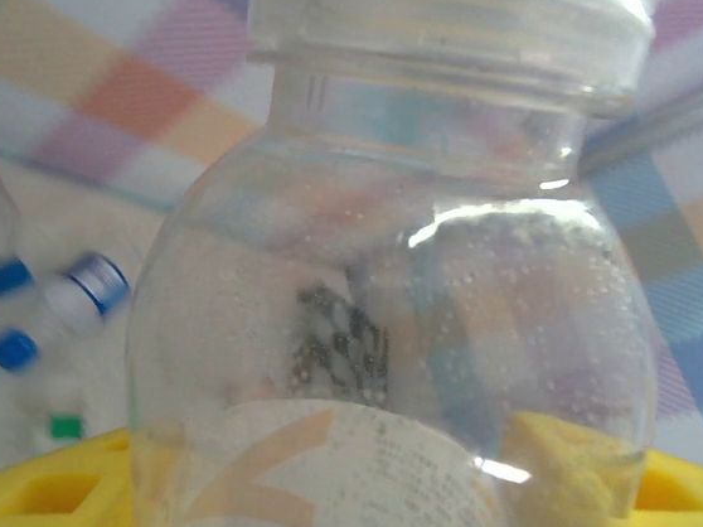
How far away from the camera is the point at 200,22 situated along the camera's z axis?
0.398 m

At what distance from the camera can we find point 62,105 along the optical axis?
1.437 ft

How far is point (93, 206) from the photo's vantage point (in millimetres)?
521

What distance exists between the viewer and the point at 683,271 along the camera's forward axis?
0.684 metres

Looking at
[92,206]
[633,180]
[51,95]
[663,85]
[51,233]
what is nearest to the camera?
[51,95]

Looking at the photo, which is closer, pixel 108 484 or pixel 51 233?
pixel 108 484

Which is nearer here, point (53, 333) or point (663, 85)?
point (53, 333)

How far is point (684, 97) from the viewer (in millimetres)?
693

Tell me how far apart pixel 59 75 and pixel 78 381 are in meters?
0.267

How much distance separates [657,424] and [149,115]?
0.734 metres

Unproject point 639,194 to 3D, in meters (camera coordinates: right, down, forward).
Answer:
(0.423, -0.101, 0.733)

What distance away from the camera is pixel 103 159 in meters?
0.516

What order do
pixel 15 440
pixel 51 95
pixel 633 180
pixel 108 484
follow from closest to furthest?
pixel 108 484
pixel 15 440
pixel 51 95
pixel 633 180

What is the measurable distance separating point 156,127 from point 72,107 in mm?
79

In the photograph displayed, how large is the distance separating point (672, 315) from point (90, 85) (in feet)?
2.467

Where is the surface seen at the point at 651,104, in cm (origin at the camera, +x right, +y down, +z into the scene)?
(42.3, -22.4, 69.9)

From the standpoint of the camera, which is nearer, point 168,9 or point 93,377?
point 168,9

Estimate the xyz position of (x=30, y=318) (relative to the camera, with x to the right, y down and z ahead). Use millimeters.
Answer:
(-279, 48, 420)

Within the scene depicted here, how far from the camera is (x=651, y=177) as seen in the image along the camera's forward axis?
0.726m

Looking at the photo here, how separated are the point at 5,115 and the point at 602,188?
77.3 centimetres

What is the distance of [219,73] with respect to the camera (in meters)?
0.454

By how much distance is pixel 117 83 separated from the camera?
1.418 ft

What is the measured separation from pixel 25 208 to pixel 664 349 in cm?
78.8
